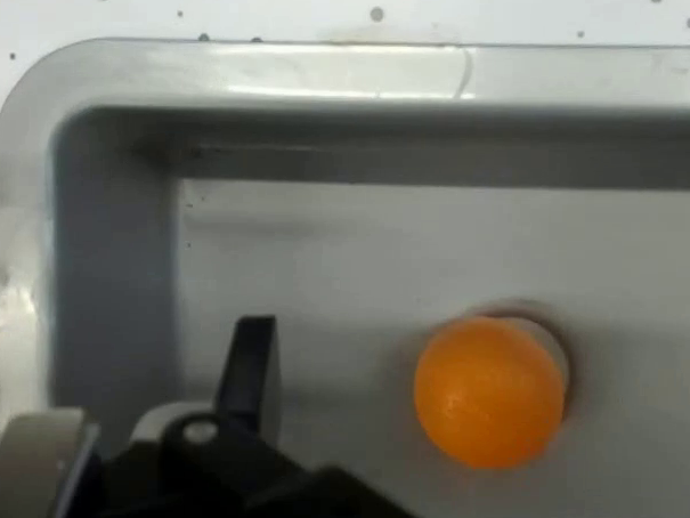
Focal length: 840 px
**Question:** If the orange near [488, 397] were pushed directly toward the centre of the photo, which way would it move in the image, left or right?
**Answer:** left

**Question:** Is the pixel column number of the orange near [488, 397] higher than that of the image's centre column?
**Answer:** yes

